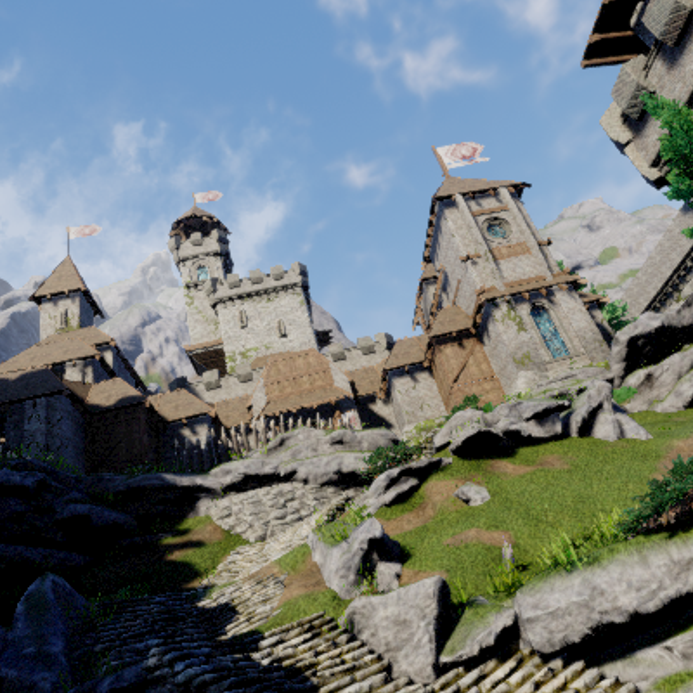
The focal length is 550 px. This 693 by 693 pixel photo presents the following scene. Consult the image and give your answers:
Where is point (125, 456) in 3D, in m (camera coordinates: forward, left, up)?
(31.97, 11.77, -5.99)

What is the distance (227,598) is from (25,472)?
947 cm

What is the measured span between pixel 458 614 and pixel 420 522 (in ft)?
18.0

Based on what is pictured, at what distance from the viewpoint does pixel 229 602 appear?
1538cm

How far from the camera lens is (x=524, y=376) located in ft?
98.8

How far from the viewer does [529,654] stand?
10130 millimetres

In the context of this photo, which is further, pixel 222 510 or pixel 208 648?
pixel 222 510

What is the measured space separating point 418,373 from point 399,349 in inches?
110

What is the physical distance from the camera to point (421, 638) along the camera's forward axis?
10.8 m

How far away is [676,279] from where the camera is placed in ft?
126

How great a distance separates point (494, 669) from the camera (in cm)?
1005

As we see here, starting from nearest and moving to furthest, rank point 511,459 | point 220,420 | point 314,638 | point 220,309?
point 314,638
point 511,459
point 220,420
point 220,309

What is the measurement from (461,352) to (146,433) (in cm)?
1919

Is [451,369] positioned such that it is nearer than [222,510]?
No

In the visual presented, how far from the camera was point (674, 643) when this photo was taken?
28.2ft

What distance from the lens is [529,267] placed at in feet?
114

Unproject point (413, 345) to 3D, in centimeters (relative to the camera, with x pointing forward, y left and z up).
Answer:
(3985, -501, 4)

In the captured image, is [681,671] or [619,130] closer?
[681,671]

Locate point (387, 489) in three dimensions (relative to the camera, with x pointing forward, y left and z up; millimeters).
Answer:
(18741, -1466, -4829)

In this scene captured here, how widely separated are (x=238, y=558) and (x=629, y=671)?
15384 millimetres

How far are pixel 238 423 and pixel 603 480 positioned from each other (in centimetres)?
2708

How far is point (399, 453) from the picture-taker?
765 inches

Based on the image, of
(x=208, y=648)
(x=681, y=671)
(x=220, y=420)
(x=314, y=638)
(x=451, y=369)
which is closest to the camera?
(x=681, y=671)
